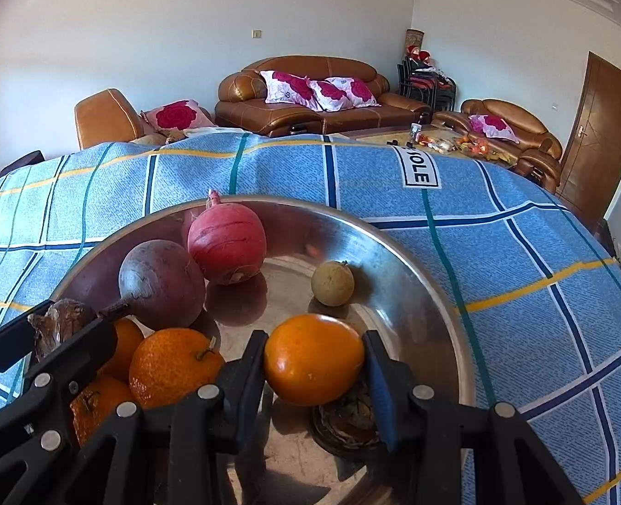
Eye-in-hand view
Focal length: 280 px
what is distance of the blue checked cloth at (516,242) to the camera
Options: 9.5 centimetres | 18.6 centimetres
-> 18.6 centimetres
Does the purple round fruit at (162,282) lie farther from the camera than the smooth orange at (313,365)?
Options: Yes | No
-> Yes
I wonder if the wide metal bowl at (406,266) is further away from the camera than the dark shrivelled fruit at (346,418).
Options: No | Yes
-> Yes
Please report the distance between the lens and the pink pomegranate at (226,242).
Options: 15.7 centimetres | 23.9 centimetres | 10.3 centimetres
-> 15.7 centimetres
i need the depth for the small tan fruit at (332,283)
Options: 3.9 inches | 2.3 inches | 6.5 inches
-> 6.5 inches
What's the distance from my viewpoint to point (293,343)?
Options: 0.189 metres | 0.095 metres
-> 0.095 metres
